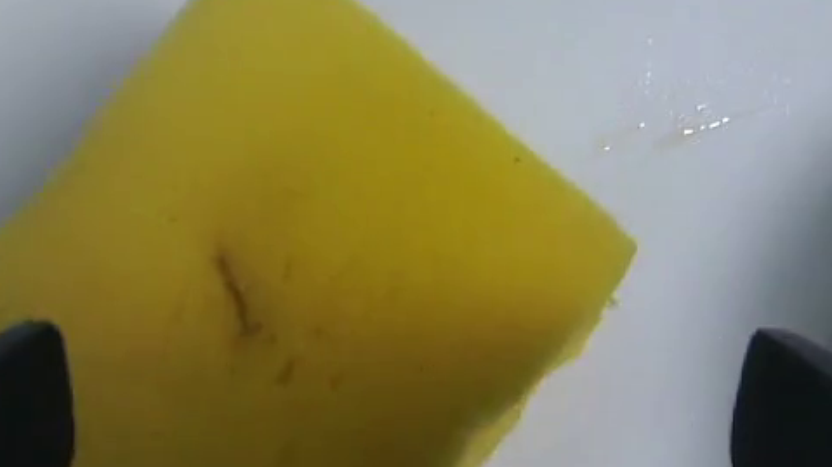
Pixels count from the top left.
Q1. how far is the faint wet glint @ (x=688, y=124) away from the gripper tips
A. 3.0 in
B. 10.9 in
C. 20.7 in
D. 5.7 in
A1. D

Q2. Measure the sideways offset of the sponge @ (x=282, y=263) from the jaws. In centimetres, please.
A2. Left by 2.0 cm

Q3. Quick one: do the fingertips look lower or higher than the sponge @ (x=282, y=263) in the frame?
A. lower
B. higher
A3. A

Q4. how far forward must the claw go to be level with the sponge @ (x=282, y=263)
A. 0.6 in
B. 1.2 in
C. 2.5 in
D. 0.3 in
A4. B

